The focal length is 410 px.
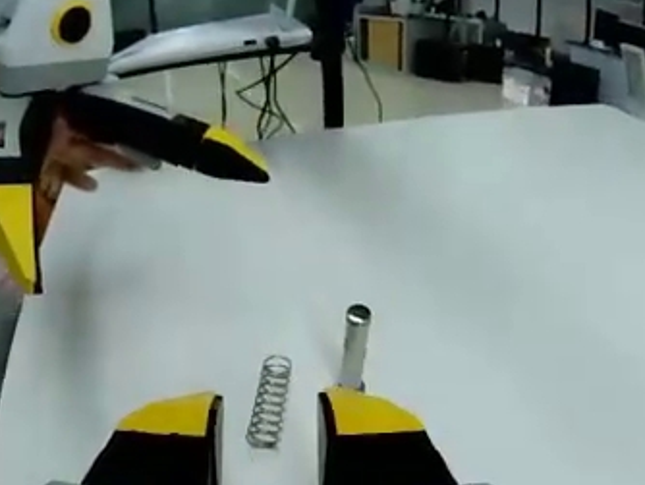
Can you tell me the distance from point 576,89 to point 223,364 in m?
4.61

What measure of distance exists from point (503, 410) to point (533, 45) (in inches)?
226.23

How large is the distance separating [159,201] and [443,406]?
0.34m

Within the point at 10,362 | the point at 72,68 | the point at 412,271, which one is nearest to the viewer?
the point at 72,68

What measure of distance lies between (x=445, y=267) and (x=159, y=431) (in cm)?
26.8

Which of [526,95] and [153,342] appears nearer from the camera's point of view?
[153,342]

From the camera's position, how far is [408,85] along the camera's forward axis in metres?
4.46

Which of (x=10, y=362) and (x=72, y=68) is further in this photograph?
(x=10, y=362)

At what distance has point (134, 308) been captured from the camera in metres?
0.27

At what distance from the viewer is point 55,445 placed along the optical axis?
0.16 metres

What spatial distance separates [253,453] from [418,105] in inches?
152.96

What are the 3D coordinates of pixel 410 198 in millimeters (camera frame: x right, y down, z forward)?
(91, -45, 413)

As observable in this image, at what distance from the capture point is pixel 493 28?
183.30 inches

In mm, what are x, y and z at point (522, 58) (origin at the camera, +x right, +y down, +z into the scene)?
(2803, -2373, 4666)

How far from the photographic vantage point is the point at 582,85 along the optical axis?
135.16 inches

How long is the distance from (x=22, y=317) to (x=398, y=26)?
5275 millimetres

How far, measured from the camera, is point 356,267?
31.3 cm

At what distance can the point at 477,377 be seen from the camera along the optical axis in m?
0.22

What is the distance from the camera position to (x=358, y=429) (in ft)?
0.29

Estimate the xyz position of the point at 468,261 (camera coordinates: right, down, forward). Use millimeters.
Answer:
(119, 17, 318)

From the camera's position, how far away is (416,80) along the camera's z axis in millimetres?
4731

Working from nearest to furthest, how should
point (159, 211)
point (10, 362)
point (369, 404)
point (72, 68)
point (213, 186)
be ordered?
point (369, 404)
point (72, 68)
point (10, 362)
point (159, 211)
point (213, 186)
